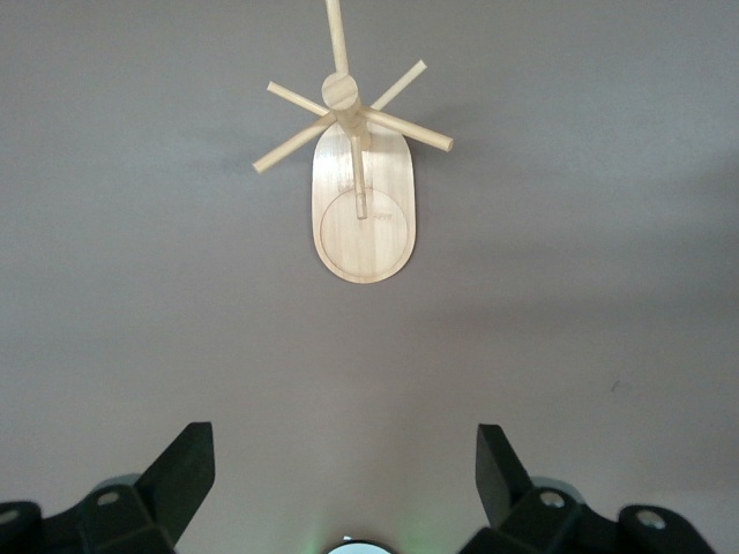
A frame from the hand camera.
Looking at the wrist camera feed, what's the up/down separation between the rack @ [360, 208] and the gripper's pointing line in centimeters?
up: 10.9
